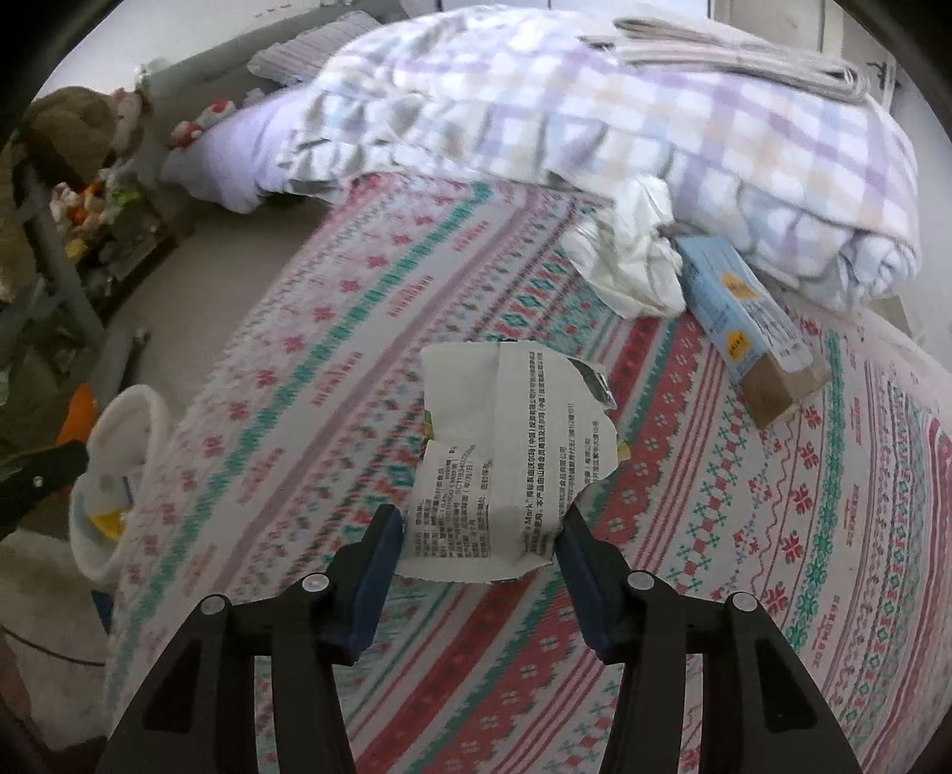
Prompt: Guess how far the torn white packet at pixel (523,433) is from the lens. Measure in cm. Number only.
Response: 11.3

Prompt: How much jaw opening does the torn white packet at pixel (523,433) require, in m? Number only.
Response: 0.060

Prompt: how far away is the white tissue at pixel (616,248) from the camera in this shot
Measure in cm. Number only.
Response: 17.1

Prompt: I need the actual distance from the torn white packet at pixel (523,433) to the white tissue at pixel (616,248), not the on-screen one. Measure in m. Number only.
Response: 0.126

